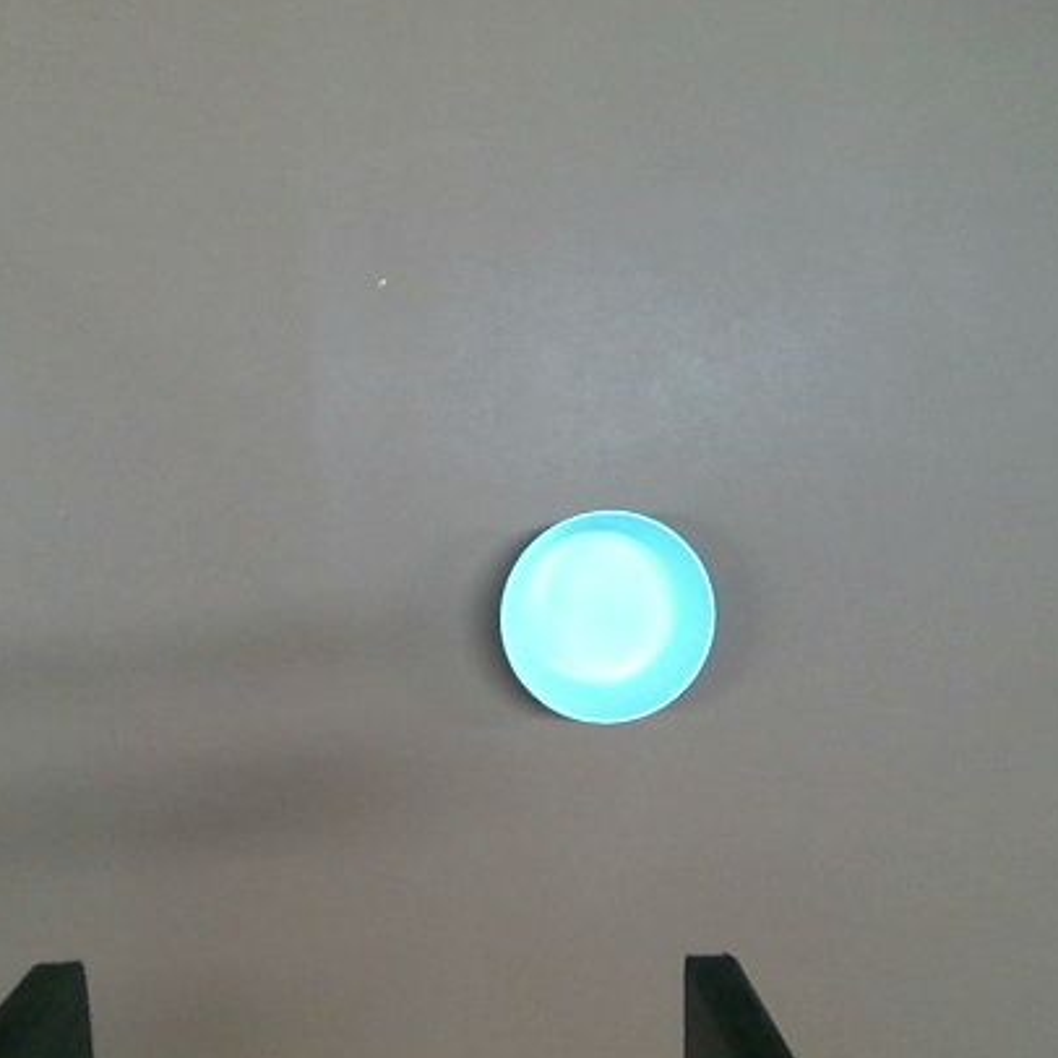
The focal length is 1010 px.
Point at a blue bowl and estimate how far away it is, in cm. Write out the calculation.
Location: (605, 618)
Endpoints: (499, 617), (717, 617)
Size in the image = 717 - 499 = 218 px
True size: about 12.5 cm
Depth = focal length * true size / size in the image = 1010 * 12.5 / 218 = 57.9 cm
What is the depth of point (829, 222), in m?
0.577
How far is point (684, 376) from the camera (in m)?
0.589
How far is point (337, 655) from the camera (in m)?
0.609
